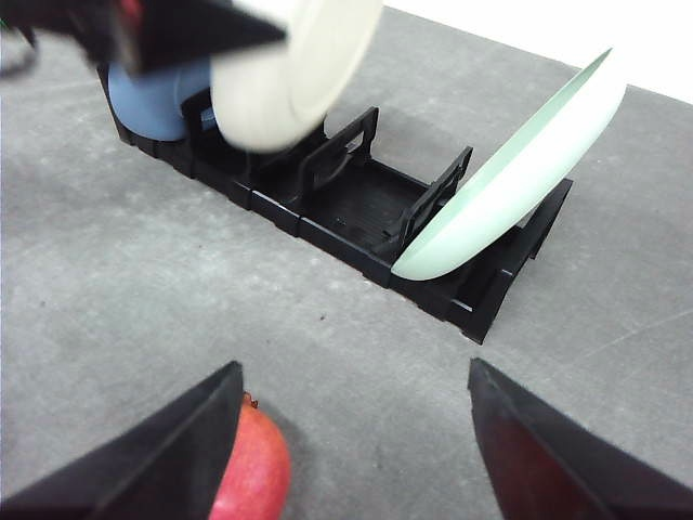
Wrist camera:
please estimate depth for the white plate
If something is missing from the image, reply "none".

roughly 11.0 in

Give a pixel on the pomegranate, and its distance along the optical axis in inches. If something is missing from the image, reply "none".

(253, 477), 9.0 in

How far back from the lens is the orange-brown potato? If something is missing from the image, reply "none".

none

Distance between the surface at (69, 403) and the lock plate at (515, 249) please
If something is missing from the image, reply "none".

none

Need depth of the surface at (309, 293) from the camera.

roughly 15.0 in

